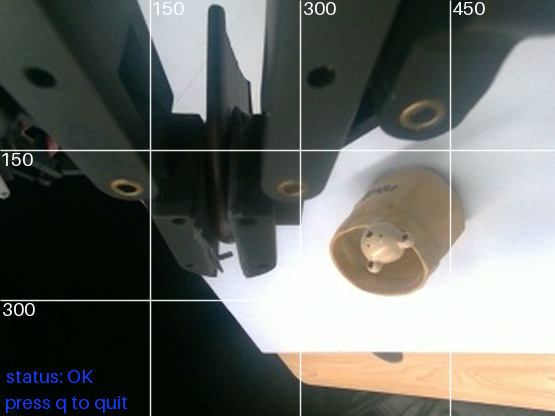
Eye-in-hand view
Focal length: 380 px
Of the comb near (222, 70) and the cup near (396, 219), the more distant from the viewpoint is the cup.
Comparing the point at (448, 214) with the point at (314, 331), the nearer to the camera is the point at (448, 214).
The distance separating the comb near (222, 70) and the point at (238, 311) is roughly 58 centimeters.
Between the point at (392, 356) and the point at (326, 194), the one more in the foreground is the point at (326, 194).
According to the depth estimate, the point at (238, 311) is 64 centimeters from the camera.
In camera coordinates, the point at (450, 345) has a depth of 40 centimeters.
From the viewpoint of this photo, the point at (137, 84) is 7 centimeters away.
